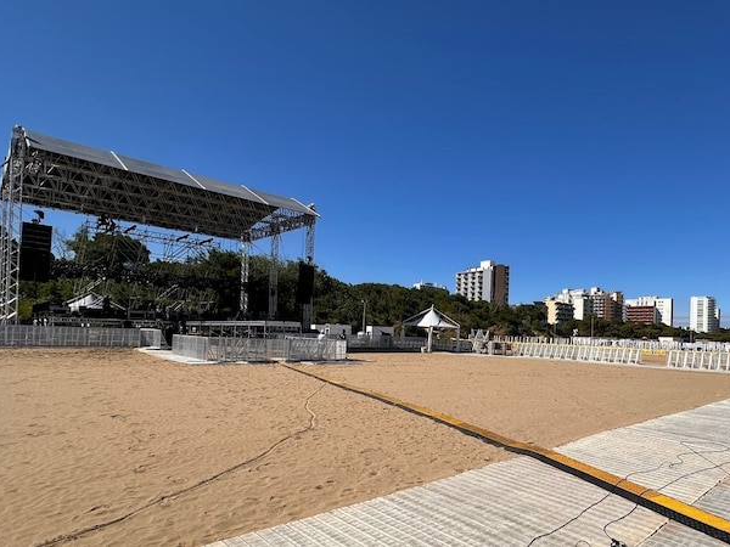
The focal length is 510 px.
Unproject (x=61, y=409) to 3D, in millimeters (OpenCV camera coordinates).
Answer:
(-5430, 2447, 9588)

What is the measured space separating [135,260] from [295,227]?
46.4 feet

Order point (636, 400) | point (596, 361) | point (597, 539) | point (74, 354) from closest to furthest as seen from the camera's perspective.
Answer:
point (597, 539) < point (636, 400) < point (74, 354) < point (596, 361)

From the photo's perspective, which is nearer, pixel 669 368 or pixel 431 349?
pixel 669 368

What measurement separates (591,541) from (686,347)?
154ft

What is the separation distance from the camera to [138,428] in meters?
8.03

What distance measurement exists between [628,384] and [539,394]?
5.51 meters

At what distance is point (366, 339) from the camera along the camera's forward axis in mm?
39250

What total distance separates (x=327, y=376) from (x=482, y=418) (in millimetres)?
8196

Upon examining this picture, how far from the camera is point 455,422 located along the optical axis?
29.0 ft

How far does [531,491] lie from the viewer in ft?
16.0

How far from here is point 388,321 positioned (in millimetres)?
74311

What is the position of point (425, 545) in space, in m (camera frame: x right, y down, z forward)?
(0.44, 1.98, 3.67)

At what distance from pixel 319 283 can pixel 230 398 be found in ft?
199

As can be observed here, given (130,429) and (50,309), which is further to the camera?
(50,309)

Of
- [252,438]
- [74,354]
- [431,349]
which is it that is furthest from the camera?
[431,349]

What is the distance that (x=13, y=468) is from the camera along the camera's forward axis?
19.3ft

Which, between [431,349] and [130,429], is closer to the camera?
[130,429]

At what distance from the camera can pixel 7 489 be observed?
5.17m

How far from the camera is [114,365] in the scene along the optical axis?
61.6 ft

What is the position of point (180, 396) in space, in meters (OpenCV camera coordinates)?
(-3.97, 2.69, 11.39)

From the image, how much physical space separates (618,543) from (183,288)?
44.9 metres

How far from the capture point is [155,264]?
182 ft
